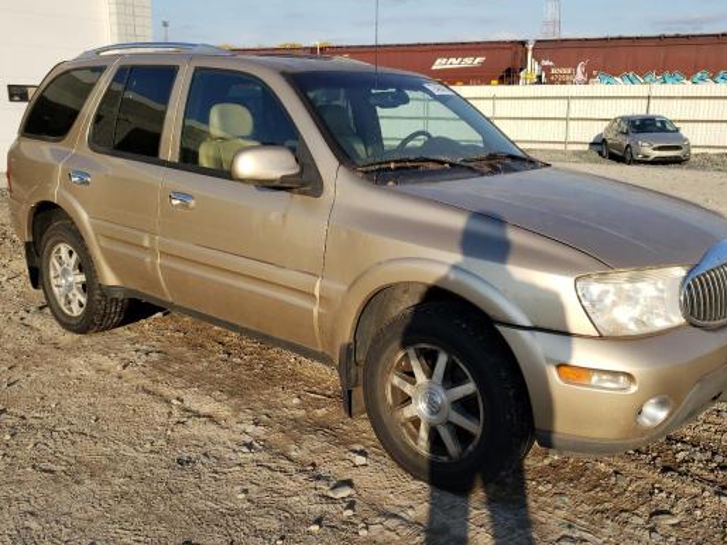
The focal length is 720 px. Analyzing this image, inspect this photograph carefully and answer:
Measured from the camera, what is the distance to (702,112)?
24.9 meters

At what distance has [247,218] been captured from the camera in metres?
3.64

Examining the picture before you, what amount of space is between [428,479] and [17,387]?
8.36 ft

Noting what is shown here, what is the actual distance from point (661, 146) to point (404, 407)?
20.1 meters

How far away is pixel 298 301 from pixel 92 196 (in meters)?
1.86

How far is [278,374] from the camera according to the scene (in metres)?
4.39

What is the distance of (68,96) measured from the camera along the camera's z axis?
4985 mm

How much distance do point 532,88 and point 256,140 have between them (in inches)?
1010

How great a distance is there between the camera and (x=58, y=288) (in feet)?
16.9

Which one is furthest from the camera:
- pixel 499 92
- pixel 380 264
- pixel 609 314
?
pixel 499 92

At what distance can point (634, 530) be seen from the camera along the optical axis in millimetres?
2817

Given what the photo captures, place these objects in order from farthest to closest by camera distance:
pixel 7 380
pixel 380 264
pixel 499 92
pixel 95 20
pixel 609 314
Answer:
pixel 499 92, pixel 95 20, pixel 7 380, pixel 380 264, pixel 609 314

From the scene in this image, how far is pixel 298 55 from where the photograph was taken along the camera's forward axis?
168 inches

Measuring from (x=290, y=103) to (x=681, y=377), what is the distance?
2.20 m

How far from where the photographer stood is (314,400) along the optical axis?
404cm

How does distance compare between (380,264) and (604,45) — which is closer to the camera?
(380,264)

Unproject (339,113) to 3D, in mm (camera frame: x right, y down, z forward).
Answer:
(-120, -806, 3660)

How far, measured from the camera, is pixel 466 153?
3903mm

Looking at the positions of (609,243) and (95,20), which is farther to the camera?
(95,20)

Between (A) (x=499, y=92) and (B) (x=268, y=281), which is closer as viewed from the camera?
(B) (x=268, y=281)

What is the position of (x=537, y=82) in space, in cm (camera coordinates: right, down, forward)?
(743, -812, 3048)

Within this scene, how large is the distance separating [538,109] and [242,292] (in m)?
25.9

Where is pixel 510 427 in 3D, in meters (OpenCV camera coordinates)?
(0.58, 0.61, 2.80)
